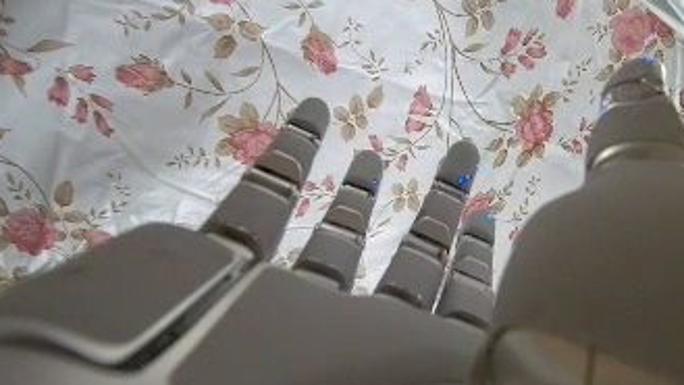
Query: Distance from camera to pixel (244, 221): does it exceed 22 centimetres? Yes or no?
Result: no
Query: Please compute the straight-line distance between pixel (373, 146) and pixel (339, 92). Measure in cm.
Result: 7.6 centimetres
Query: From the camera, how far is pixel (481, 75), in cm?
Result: 52.2 centimetres
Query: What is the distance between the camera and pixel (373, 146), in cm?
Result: 56.8 centimetres
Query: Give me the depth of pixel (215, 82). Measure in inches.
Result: 19.9 inches
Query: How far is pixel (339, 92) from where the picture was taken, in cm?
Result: 53.0 centimetres
